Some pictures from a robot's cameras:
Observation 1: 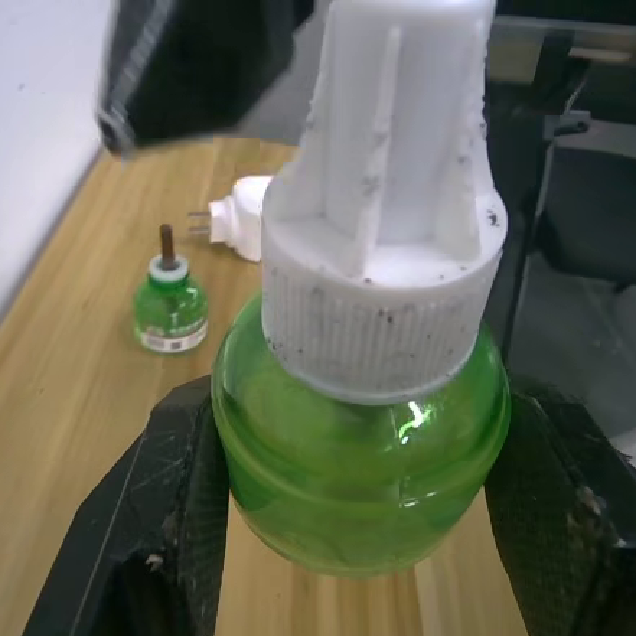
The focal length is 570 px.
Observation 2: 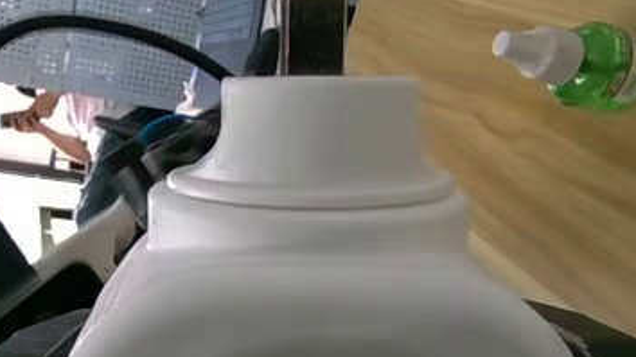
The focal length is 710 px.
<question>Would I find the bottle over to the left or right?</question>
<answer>Right.</answer>
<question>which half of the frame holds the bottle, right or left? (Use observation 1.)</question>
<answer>Left.</answer>
